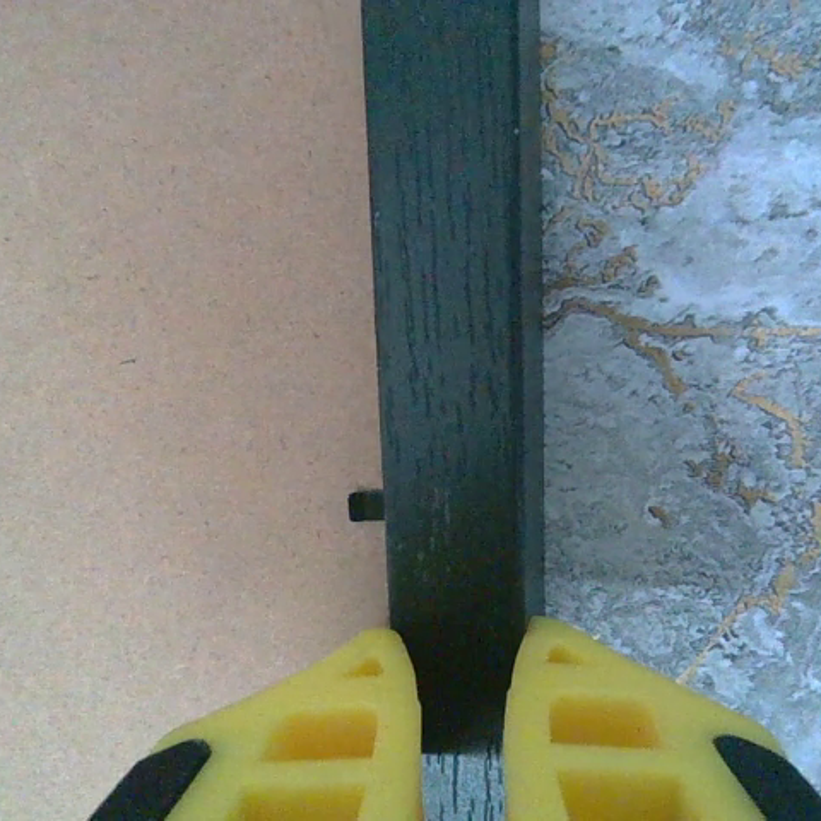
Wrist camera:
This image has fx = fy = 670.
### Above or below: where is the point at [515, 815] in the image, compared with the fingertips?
Below

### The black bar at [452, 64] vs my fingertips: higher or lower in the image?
Higher

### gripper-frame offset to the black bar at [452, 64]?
0.1 cm to the left, 7.6 cm up, 2.2 cm forward

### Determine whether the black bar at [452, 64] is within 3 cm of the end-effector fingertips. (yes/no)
No

